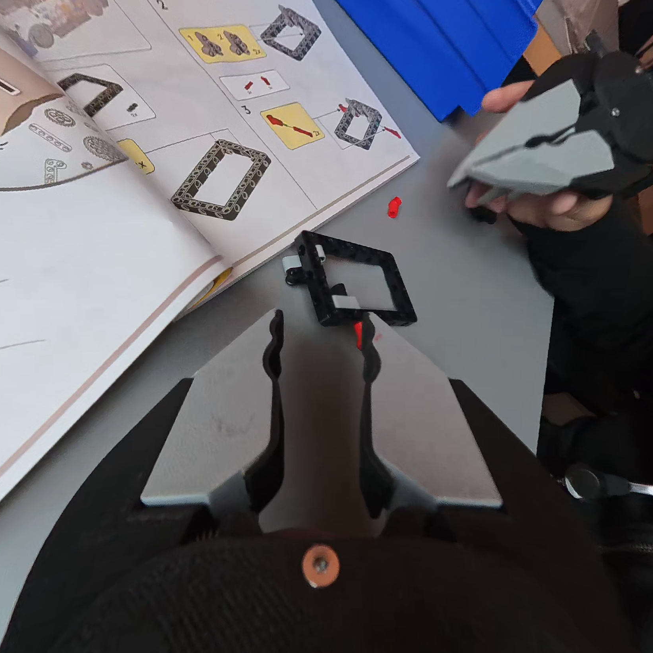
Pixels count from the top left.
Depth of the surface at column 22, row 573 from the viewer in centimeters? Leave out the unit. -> 10.1
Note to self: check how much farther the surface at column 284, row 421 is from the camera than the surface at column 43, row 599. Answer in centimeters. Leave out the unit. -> 11.8
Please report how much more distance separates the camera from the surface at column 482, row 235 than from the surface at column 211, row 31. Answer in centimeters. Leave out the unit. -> 11.3
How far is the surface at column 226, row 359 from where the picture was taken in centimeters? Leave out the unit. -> 10.0
